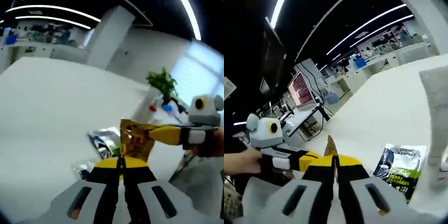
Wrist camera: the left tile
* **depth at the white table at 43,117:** 0.24 m
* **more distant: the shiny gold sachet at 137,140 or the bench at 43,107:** the bench
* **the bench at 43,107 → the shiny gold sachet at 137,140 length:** 0.30 m
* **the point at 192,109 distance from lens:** 0.16 m
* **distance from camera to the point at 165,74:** 0.91 m
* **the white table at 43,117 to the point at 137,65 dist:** 2.86 m
